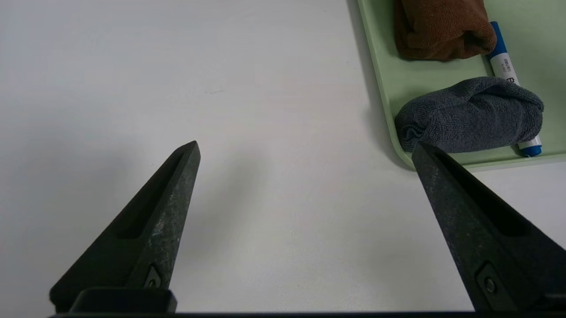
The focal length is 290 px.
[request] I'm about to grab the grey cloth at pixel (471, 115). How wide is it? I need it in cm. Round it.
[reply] 6 cm
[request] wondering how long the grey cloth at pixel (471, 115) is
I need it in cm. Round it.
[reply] 12 cm
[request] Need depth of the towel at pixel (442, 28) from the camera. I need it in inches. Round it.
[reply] 10 in
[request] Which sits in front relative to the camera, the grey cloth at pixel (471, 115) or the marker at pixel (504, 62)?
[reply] the grey cloth
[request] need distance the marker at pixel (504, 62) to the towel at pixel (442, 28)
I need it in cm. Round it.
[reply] 10 cm
